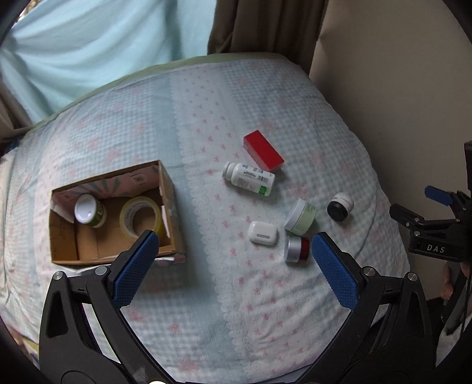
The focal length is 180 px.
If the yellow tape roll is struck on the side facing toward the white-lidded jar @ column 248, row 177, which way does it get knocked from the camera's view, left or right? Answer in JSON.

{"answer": "left"}

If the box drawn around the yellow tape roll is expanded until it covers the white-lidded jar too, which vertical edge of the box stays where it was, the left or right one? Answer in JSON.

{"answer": "left"}

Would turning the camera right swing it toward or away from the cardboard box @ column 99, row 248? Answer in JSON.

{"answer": "away from"}

